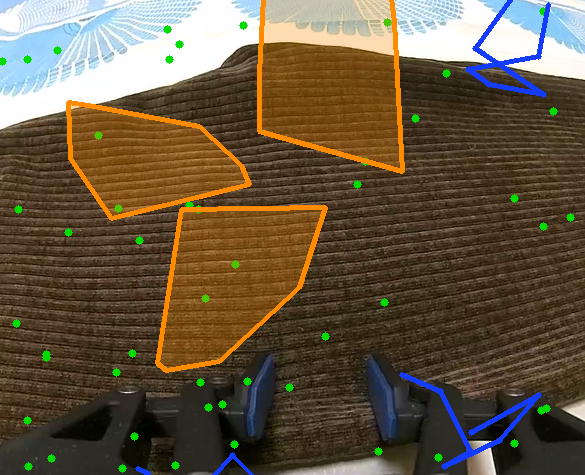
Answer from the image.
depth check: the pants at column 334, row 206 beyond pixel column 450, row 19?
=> no
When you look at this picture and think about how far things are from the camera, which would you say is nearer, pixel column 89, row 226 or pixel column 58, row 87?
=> pixel column 89, row 226
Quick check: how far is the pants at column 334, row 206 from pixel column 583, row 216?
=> 147 millimeters
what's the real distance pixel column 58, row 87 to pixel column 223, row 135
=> 200 millimeters
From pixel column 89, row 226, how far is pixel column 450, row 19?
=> 400 millimeters
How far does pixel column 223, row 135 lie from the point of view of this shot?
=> 231 millimeters
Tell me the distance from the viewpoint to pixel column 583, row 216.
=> 192 millimeters
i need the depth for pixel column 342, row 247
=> 186 millimeters
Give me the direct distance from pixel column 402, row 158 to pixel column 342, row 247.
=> 65 millimeters
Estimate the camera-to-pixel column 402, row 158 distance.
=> 212 millimeters
